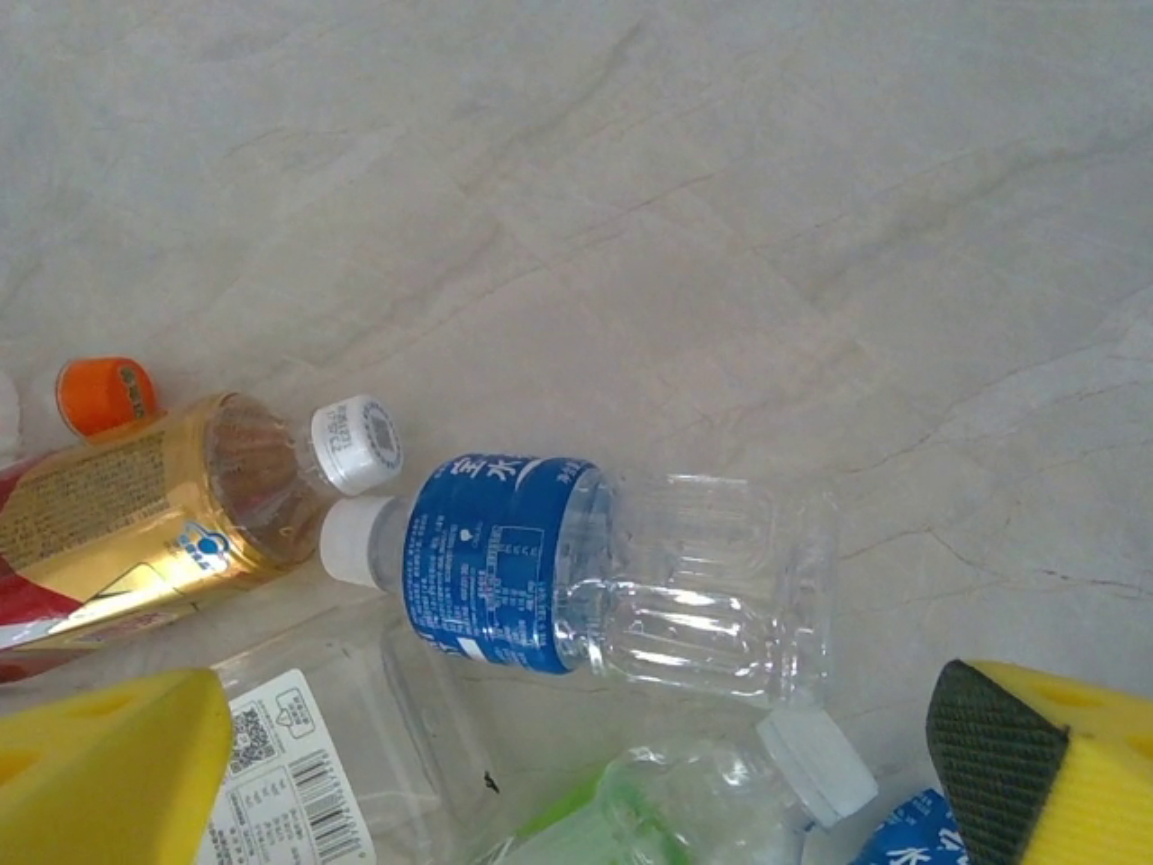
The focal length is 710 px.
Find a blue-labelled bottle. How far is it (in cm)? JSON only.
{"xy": [550, 566], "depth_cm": 18.8}
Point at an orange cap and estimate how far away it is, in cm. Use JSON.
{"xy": [105, 395], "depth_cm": 26.2}
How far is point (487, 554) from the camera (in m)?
0.19
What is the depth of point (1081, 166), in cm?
23.5
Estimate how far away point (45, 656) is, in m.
0.24
